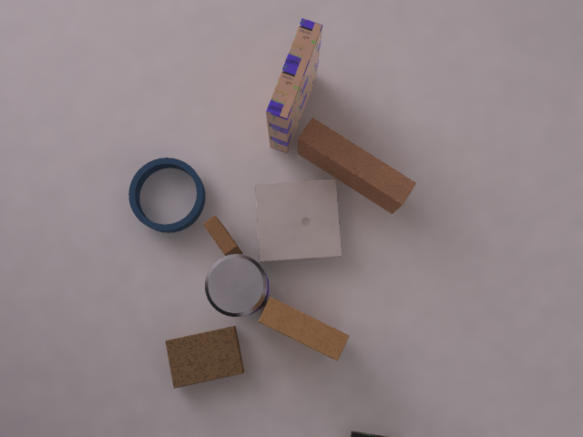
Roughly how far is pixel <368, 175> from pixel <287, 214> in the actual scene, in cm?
Approximately 11 cm
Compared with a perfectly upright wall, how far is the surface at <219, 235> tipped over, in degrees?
Approximately 90°
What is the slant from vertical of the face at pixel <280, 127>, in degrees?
Approximately 0°
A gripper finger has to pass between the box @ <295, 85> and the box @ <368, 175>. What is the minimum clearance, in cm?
Approximately 1 cm
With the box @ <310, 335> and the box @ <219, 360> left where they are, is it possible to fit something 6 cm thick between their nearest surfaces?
Nope
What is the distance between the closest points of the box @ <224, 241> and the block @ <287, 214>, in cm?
Approximately 2 cm
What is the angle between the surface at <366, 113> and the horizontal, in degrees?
Approximately 0°
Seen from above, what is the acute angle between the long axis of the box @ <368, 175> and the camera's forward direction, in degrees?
Approximately 59°
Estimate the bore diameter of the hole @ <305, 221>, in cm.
Approximately 1 cm
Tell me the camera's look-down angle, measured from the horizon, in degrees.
Approximately 82°
